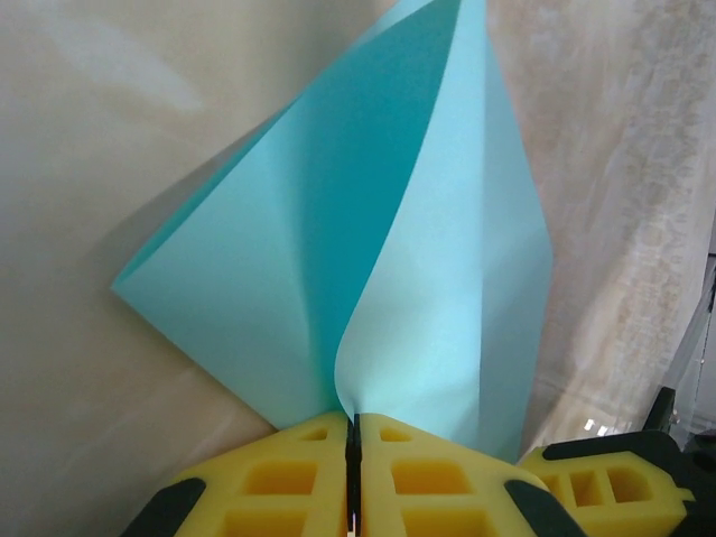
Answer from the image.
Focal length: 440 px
How far apart are the spot at pixel (662, 250) and the spot at pixel (638, 137) in real space, point to point? Give it in millimetres. A rough figure will do.

124

In the actual world, the spot at pixel (615, 179) is how far from the spot at pixel (306, 136)? Give it in millimetres. A rough figure will do.

177

Say which is nearer to the lens: the spot at pixel (532, 317) or the spot at pixel (638, 137).

spot at pixel (532, 317)

The spot at pixel (319, 93) — depth? Give it in millimetres. A rough figure will do.

72

Of the spot at pixel (615, 179) and the spot at pixel (662, 250), which is a longer way from the camera?

spot at pixel (662, 250)

the depth at the spot at pixel (220, 424)? Give it in millimetres. A rough figure will do.

74

What's the as-the-crow-flies distance from the spot at pixel (319, 93) to the spot at pixel (532, 317)? Give it in millimetres. A rough figure will do.

112

Along the viewing direction, how far away is the spot at pixel (306, 136)? Give it in millimetres. A rough figure will do.

72

